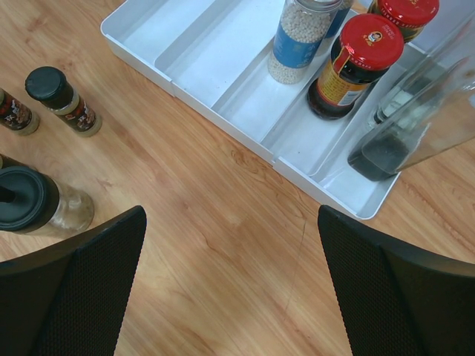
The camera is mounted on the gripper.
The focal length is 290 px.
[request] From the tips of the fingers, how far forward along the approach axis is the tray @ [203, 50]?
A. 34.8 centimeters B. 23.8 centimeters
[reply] A
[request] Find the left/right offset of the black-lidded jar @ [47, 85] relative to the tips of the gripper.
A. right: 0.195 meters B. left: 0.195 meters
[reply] B
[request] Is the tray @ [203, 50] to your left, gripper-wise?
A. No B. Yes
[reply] B
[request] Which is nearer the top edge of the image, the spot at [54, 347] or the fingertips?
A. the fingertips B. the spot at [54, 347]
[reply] A
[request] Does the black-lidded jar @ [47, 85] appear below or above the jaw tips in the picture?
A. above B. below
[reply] A
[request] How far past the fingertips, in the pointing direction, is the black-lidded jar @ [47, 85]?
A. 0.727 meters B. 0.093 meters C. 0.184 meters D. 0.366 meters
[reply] C
